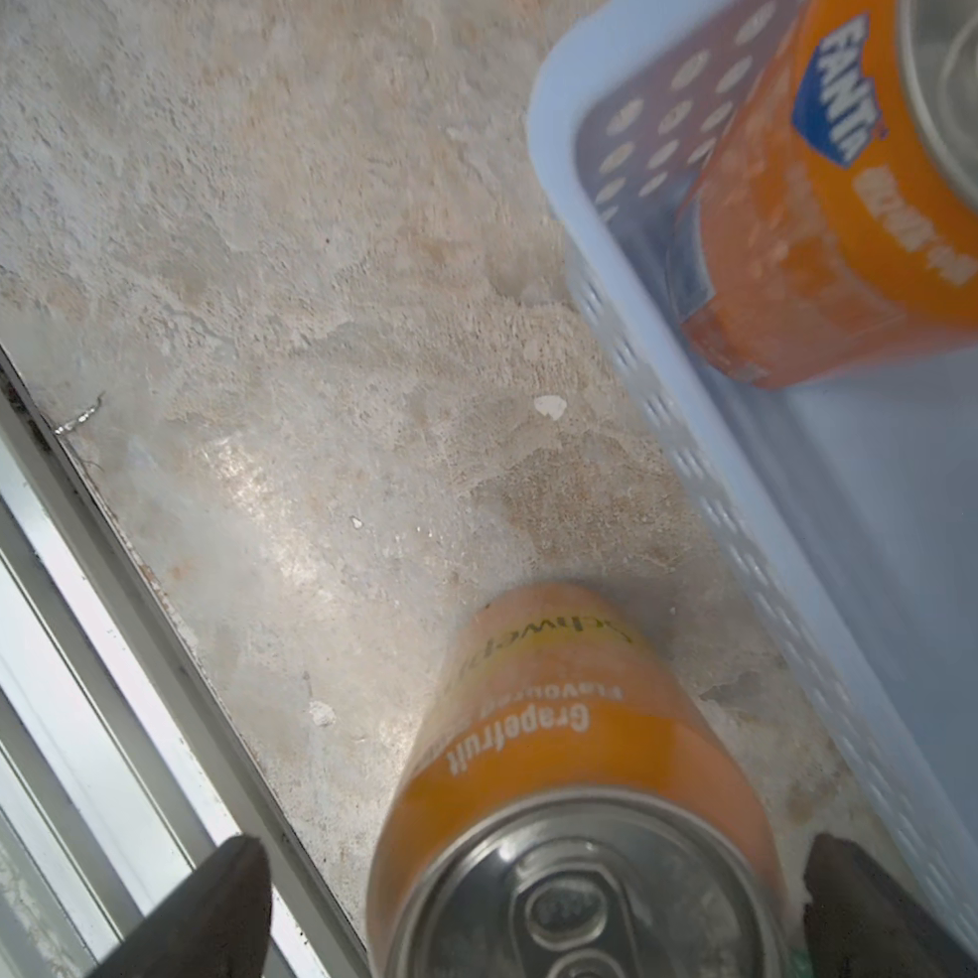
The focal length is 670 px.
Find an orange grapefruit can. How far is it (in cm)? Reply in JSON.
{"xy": [575, 887], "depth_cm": 8.8}
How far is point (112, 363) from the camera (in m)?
0.200
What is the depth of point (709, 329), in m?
0.170
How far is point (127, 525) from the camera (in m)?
0.203
